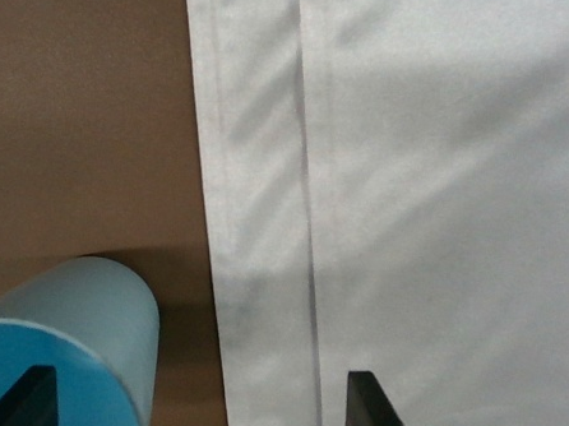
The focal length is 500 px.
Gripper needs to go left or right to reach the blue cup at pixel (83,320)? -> left
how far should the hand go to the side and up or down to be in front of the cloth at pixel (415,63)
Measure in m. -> 0.081 to the right / 0.115 up
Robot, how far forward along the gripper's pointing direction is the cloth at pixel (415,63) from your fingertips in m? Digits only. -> 0.038
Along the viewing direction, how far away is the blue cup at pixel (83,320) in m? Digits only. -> 0.150
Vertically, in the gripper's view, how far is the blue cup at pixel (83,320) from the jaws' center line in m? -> 0.028 up
